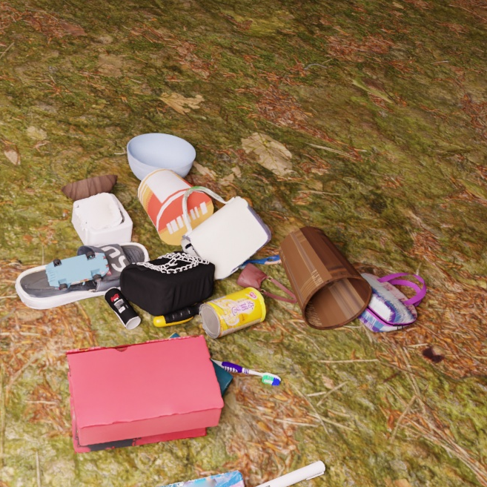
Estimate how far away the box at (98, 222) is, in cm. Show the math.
Endpoints: (71, 222), (132, 222)
True size ≈ 12.0 cm
Apparent size = 132 − 71 = 61 px
Focal length ≈ 680 px
Depth = focal length × true size ÷ apparent size = 680 × 12.0 ÷ 61 = 133.8 cm
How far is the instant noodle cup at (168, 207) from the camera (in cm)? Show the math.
Endpoints: (149, 173), (197, 225)
True size ≈ 14.4 cm
Apparent size = √((197 − 149)² + (225 − 173)²) = 71 px
Depth = focal length × true size ÷ apparent size = 680 × 14.4 ÷ 71 = 137.9 cm
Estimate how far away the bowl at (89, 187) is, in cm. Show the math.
Endpoints: (62, 192), (117, 178)
True size ≈ 11.6 cm
Apparent size = √((117 − 62)² + (192 − 178)²) = 57 px
Depth = focal length × true size ÷ apparent size = 680 × 11.6 ÷ 57 = 138.4 cm
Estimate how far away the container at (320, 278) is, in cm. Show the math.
Endpoints: (284, 238), (353, 320)
True size ≈ 20.3 cm
Apparent size = √((353 − 284)² + (320 − 238)²) = 107 px
Depth = focal length × true size ÷ apparent size = 680 × 20.3 ÷ 107 = 129.0 cm
